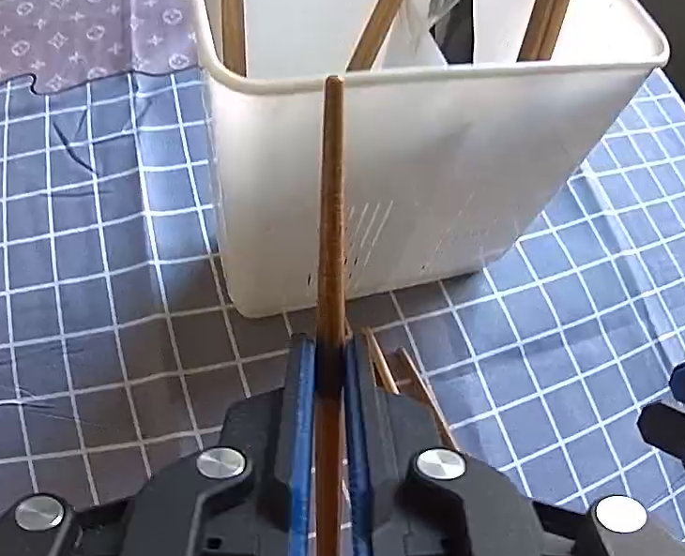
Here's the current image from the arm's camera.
Tell which is farther away: pixel (183, 356) or pixel (555, 302). My answer is pixel (555, 302).
Tell me how far into the scene pixel (519, 152) sits, measured from the camera. Give it in centimetres. The camera is 17.6 cm from pixel (519, 152).
How far off is pixel (498, 344) from whoever took this picture, in centimetres? About 27.5 cm from the camera.
Report the depth value at pixel (401, 458). Give it in centimetres. 8.8 cm from the camera.
What distance is there between pixel (401, 458) and pixel (521, 138), in centimetres? Looks like 11.6 cm.
I'm checking: pixel (495, 422) further than 60 cm from the camera? (yes/no) No.
